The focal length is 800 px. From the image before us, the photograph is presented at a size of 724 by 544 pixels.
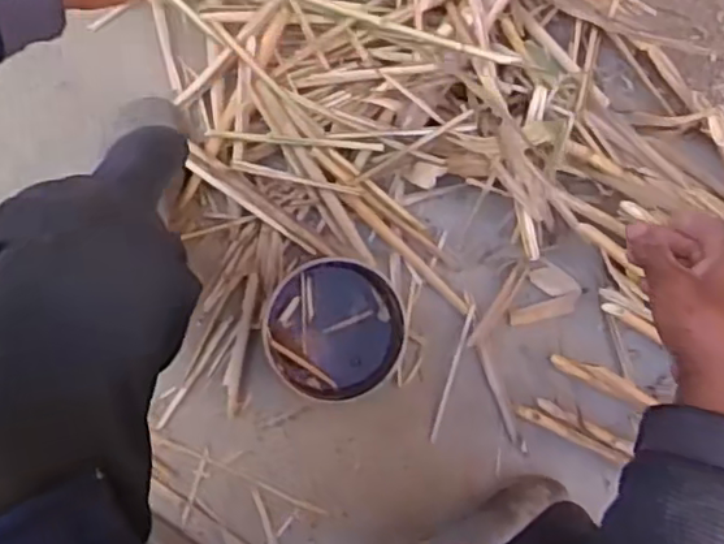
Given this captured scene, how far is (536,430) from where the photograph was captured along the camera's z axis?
1.01 metres

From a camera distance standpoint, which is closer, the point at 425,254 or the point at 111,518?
the point at 111,518

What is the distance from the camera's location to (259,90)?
91.4 centimetres

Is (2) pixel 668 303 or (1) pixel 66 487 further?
(2) pixel 668 303

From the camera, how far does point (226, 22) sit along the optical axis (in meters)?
0.92

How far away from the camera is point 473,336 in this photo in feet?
3.29

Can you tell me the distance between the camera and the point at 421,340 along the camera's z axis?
39.19 inches

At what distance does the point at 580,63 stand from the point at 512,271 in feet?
0.90

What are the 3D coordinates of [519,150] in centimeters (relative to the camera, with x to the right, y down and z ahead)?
(17.3, -13.4, 87.0)

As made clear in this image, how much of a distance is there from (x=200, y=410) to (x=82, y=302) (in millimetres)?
509

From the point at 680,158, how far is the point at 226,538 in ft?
2.38

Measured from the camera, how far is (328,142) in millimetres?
929

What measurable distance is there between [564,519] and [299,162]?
0.49m

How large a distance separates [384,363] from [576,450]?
0.903 ft

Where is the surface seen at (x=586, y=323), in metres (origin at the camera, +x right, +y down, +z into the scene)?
(0.295, 0.067, 1.033)

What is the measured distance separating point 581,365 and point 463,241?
0.715ft

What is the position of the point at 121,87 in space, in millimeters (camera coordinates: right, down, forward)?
(-280, -215, 943)

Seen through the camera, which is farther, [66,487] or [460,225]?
[460,225]

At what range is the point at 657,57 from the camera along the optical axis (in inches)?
39.97

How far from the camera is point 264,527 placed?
959 millimetres

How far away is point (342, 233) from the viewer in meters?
0.95

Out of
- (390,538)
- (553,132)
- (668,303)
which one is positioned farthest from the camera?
(390,538)

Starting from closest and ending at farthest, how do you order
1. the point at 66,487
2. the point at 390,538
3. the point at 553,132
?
the point at 66,487
the point at 553,132
the point at 390,538
